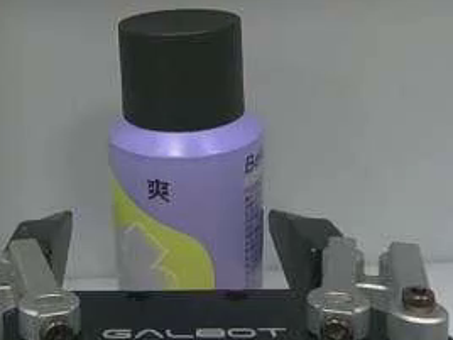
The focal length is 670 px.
required jaw opening for the black cap ... 32 mm
